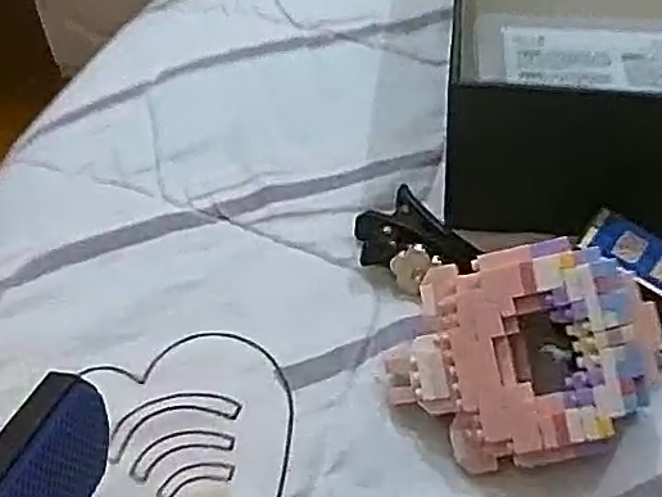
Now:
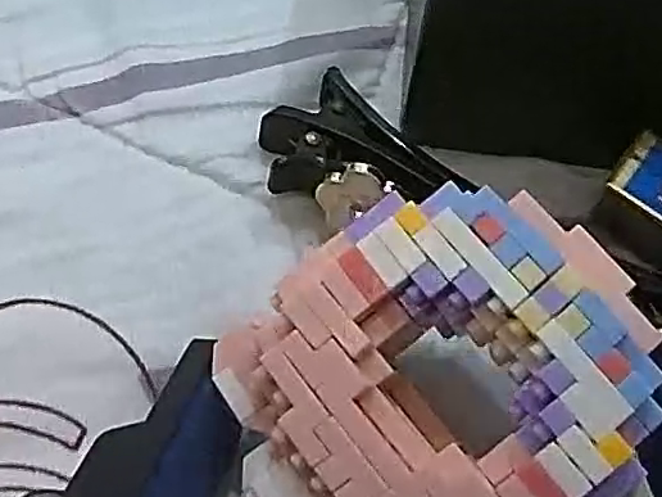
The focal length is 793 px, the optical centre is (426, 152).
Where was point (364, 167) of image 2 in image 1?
[420, 247]
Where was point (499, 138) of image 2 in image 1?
[505, 221]
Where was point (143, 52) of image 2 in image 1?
[269, 176]
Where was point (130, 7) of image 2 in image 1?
[257, 145]
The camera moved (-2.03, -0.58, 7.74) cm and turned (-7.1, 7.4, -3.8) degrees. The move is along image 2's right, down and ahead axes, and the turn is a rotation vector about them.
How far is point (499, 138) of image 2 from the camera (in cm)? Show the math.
Match in image 1: (505, 221)
Lens distortion: small
With the camera's turn undone = (505, 221) rotated by (7.1, -7.4, 3.8) degrees = (401, 124)
Parallax in x = 401 - 499 = -98 px
Pixels from centre = 401 - 426 = -25 px
Depth = (focal length * move right - pixels from centre * move ahead) / parallax = (793 * (-2.03) - (-25) * 7.74) / (-98) = (-1609.79 - (-193.5)) / (-98) = -1416.29 / (-98) = 14.5 cm
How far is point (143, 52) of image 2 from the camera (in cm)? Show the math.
Match in image 1: (269, 176)
Lens distortion: too large to triangulate
Depth by eye ~ 15.6 cm
